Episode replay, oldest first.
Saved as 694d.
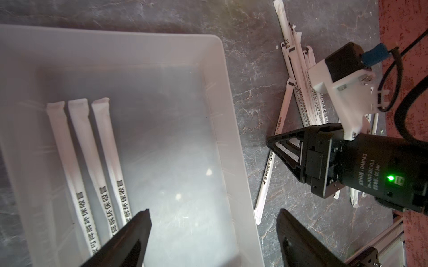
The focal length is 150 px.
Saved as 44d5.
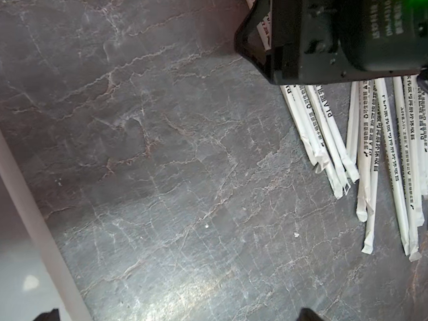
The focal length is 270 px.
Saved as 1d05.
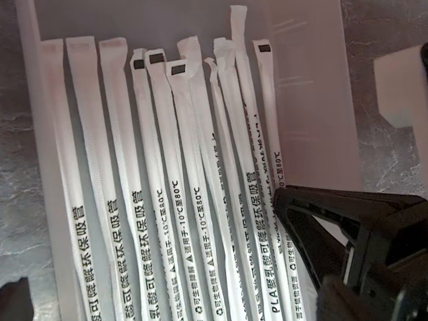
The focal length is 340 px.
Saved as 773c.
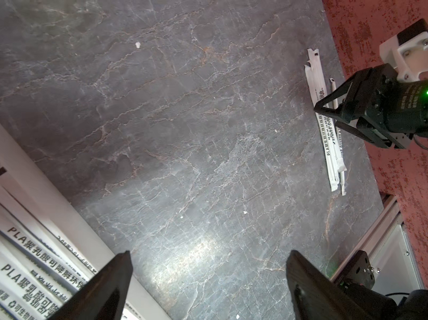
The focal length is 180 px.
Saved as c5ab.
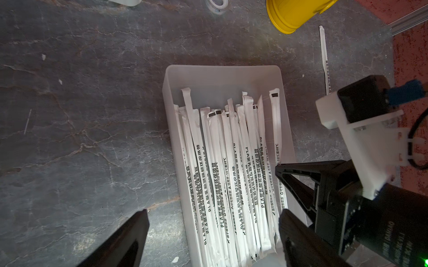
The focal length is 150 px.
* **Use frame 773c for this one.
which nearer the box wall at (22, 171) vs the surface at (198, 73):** The box wall at (22, 171).
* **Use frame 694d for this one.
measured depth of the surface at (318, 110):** 31.8 cm.
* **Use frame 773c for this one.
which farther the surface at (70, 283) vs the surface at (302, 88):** The surface at (302, 88).
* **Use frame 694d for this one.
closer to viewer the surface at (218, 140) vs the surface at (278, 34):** The surface at (218, 140).
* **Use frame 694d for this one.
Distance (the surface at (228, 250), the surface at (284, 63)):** 31.1 cm.
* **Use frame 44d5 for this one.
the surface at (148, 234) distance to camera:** 19.1 cm.
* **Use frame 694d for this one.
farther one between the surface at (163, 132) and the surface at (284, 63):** The surface at (284, 63).
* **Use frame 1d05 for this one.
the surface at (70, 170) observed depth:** 17.6 cm.
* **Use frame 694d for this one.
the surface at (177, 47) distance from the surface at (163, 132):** 9.1 cm.
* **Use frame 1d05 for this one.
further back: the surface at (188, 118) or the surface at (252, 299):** The surface at (252, 299).
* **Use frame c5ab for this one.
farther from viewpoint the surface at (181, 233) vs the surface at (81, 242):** The surface at (181, 233).
